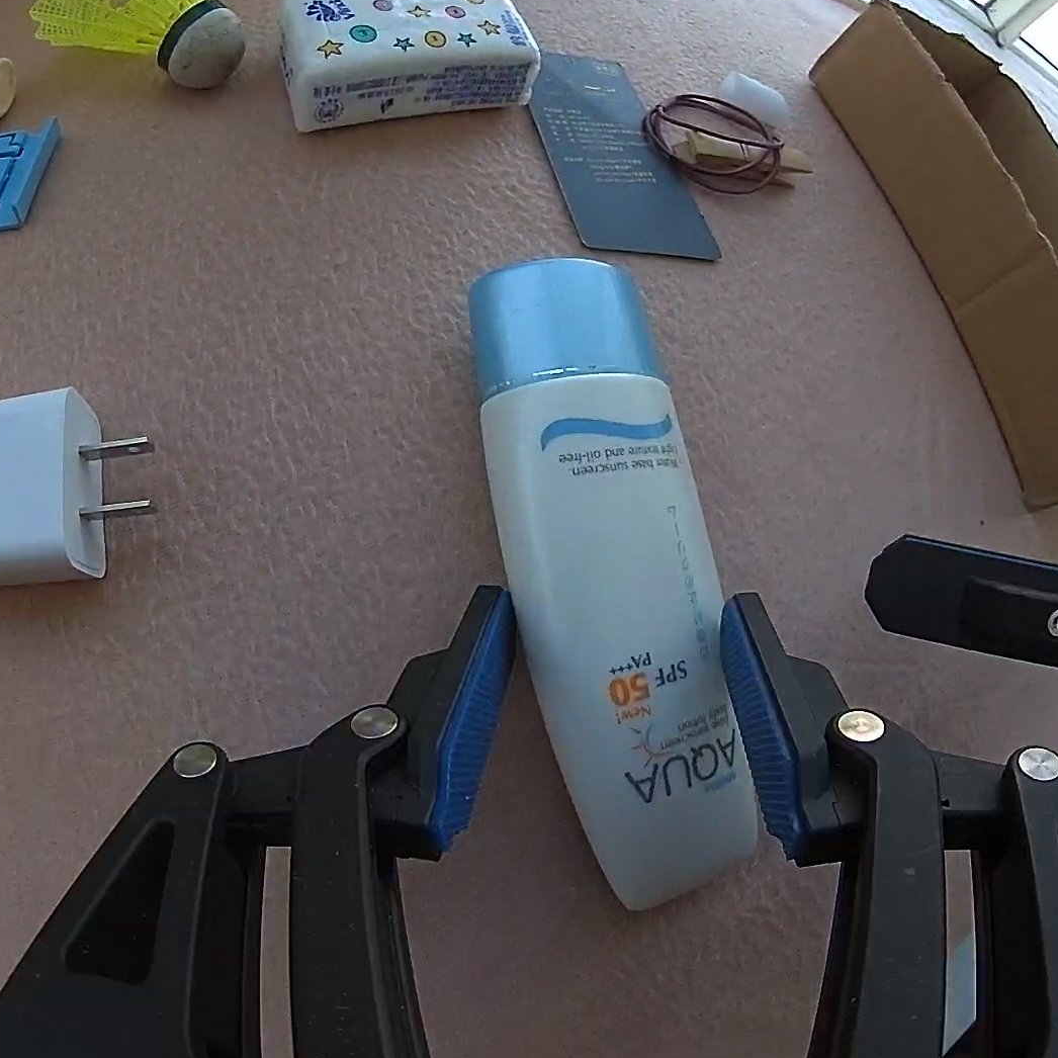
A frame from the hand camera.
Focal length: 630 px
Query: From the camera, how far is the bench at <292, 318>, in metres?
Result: ~0.131 metres
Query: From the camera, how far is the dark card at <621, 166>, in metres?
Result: ~0.194 metres
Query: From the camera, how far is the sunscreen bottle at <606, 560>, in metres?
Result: ~0.114 metres
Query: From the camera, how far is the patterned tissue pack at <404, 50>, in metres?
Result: ~0.139 metres
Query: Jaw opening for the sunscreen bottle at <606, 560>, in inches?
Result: ~1.6 inches
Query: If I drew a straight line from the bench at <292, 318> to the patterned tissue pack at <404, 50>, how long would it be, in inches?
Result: ~3.2 inches
